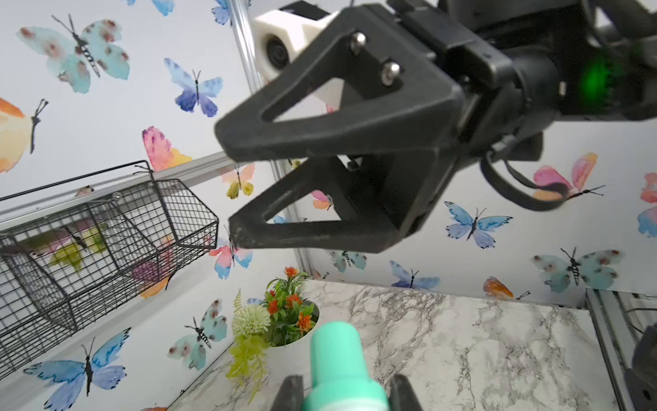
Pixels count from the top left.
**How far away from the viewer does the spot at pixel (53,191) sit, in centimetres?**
Measured from the camera, the spot at pixel (53,191) is 47.4cm away.

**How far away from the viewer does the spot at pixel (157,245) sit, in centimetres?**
Measured from the camera, the spot at pixel (157,245) is 58.4cm away.

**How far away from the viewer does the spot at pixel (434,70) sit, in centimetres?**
Measured from the camera, the spot at pixel (434,70) is 9.0cm away.

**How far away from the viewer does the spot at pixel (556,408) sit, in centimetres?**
Measured from the camera, the spot at pixel (556,408) is 42.2cm away.

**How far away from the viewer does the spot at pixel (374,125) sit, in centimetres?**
Measured from the camera, the spot at pixel (374,125) is 8.6cm away.

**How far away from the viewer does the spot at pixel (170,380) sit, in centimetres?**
Measured from the camera, the spot at pixel (170,380) is 62.0cm away.

